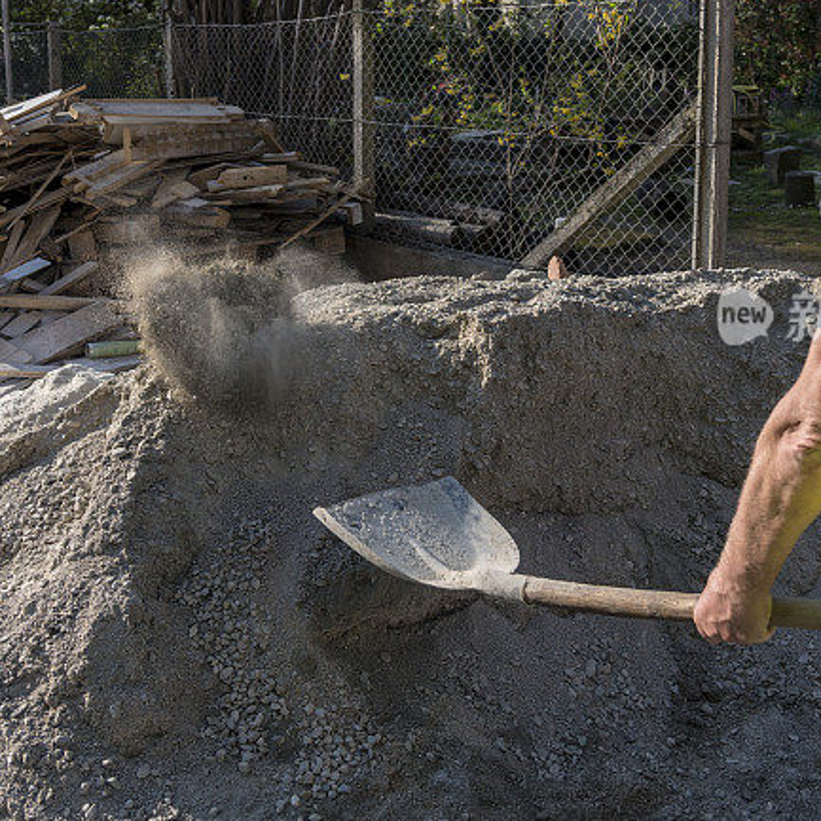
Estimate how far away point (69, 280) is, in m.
7.590
